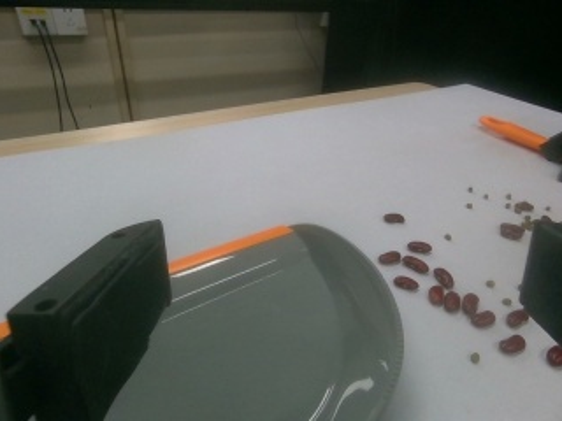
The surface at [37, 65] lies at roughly 47.1 in from the camera.
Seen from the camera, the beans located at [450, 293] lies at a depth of 8.7 in.
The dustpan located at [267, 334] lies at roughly 7.6 in from the camera.
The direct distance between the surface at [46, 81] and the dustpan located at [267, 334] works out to 52.7 in.
